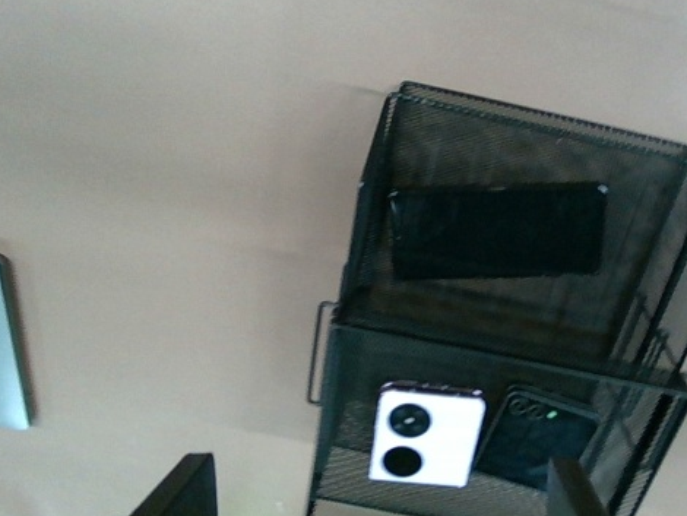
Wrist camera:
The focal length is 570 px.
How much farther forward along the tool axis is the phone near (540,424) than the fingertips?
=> That'd be 24.3cm.
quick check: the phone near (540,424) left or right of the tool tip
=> I'm going with right.
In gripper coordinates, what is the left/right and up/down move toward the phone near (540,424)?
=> You'd move 9.8cm to the right and 8.6cm down.
